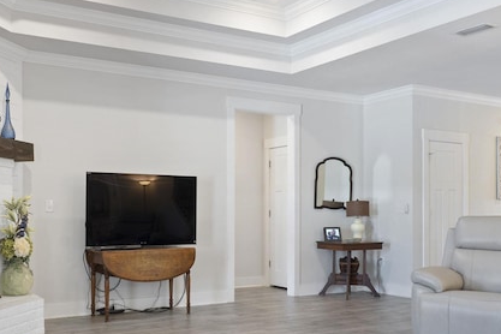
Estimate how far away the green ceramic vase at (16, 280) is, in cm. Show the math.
Endpoints: (16, 260), (16, 296)
Actual span ≈ 28.5 cm
Apparent span = 296 − 260 = 36 px
Focal length ≈ 560 px
Distance = focal length × actual span / apparent span = 560 × 28.5 / 36 = 443.3 cm
